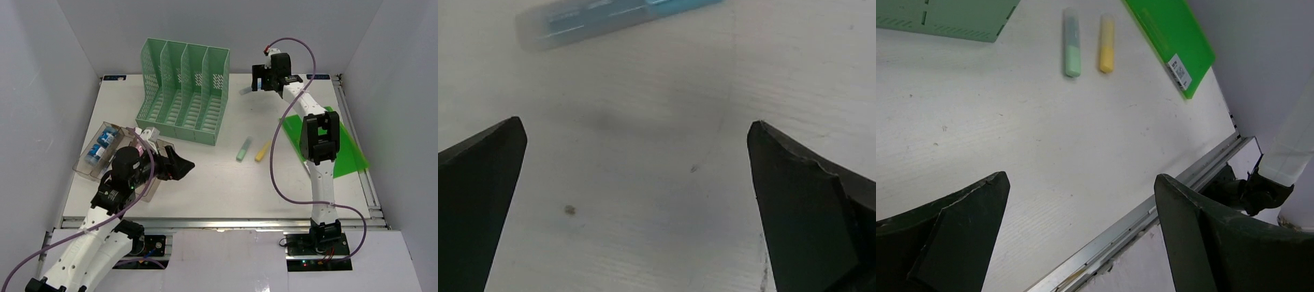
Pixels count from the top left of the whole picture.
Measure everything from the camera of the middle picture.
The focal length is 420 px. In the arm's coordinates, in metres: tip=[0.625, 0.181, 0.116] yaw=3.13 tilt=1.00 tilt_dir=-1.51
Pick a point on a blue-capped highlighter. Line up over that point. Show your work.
Blue-capped highlighter: at (626, 3)
Spot straight below the gripper: (659, 131)
Offset right in the image ≈ -0.017 m
Offset up in the image ≈ 0.069 m
Image right, in the arm's axes = (cos(yaw), sin(yaw)) = (cos(3.13), sin(3.13)) = (-1.000, 0.012)
Image up, in the arm's axes = (-sin(yaw), cos(yaw)) = (-0.012, -1.000)
Move = offset right × image right + offset up × image up = -0.017 × (-1.000, 0.012) + 0.069 × (-0.012, -1.000) = (0.016, -0.069) m
Goal = tip + move = (0.625, 0.181) + (0.016, -0.069) = (0.641, 0.112) m
Distance to move = √(0.016² + (-0.069)²) = 0.071 m
Lined up before the move (within 0.02 m)? 0.071 ≥ 0.02, so no
